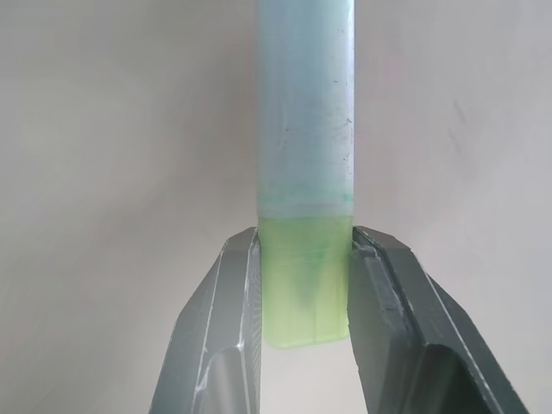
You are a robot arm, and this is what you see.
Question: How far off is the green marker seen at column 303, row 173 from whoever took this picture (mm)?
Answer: 82

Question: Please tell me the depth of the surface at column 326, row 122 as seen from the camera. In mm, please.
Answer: 82

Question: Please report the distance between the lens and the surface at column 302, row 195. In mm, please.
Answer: 83

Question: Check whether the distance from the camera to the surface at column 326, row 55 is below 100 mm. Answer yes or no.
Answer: Yes.

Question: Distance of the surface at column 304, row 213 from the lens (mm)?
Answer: 83

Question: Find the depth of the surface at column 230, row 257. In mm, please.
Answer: 74

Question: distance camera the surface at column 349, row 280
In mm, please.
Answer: 85

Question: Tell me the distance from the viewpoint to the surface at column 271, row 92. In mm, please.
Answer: 83

